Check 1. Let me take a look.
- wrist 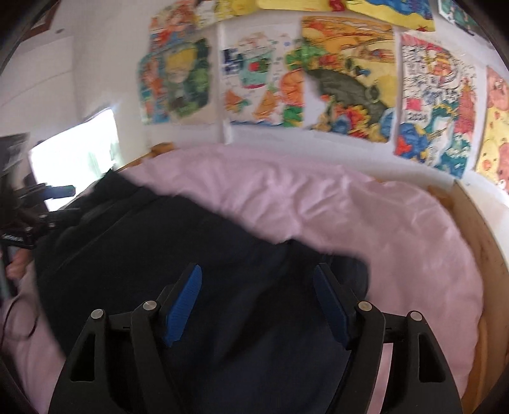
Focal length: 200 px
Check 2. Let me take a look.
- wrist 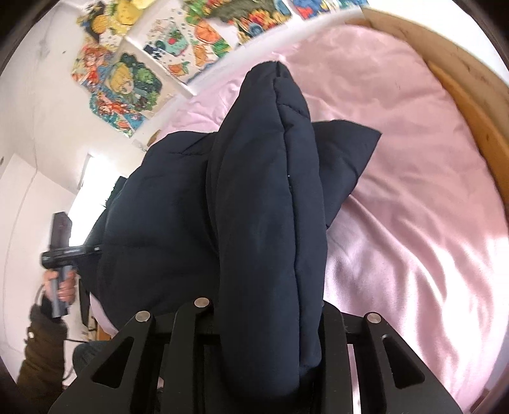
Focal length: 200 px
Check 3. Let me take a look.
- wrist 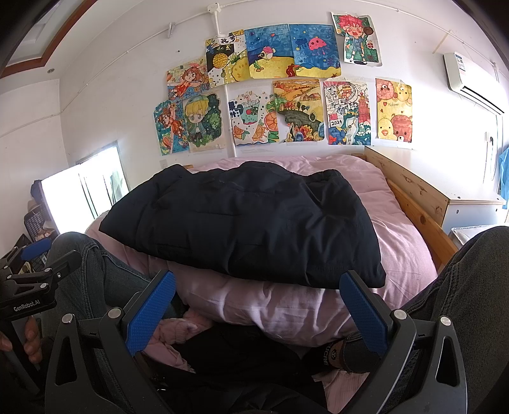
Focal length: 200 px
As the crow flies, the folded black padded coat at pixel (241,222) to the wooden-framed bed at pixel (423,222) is 449 mm.
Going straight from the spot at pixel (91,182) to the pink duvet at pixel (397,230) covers 2387 mm.
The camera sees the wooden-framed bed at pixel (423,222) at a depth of 361 mm.
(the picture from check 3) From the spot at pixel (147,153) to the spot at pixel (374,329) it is 1536 mm.
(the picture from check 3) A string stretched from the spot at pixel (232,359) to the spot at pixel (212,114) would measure 1152 mm.
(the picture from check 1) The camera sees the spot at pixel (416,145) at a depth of 381 mm.
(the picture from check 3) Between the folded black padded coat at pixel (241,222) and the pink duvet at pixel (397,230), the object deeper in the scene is the pink duvet.
